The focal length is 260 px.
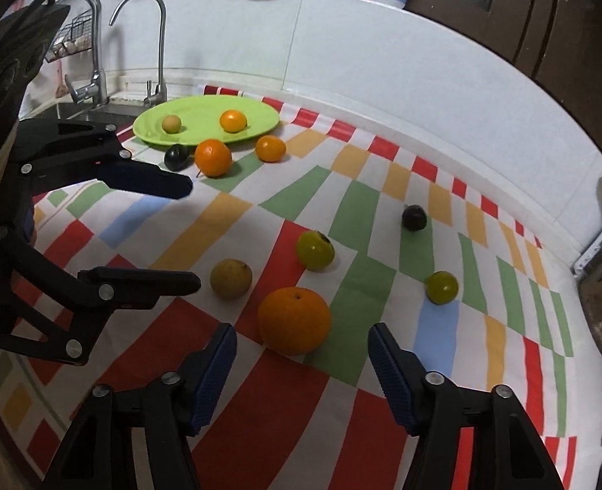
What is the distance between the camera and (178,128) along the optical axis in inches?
11.44

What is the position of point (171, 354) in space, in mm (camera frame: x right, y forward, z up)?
(-76, 127, -63)

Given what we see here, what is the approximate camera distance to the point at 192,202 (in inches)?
8.47

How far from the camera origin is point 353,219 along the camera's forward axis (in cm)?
24.3

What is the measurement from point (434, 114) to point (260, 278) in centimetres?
36.9

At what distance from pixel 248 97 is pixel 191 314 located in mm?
408

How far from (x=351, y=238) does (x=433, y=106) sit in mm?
288

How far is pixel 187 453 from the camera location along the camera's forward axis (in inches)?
1.72

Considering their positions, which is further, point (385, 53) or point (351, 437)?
point (385, 53)

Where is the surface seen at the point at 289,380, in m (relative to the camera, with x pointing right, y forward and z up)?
(-0.006, 0.132, -0.076)

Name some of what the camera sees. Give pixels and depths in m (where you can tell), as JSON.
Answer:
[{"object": "big orange", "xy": [294, 320], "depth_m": 0.127}, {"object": "bench", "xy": [382, 430], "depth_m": 0.117}, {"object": "plate", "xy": [198, 135]}]

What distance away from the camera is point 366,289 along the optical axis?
18.8cm

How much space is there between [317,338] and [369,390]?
0.168ft

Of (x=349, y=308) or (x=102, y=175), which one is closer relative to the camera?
(x=102, y=175)

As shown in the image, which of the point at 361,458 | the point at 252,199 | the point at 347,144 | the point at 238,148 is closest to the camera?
the point at 361,458

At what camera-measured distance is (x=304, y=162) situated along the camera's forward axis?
30.1 cm

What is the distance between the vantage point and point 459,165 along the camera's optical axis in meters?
0.351

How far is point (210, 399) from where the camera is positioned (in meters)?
0.072
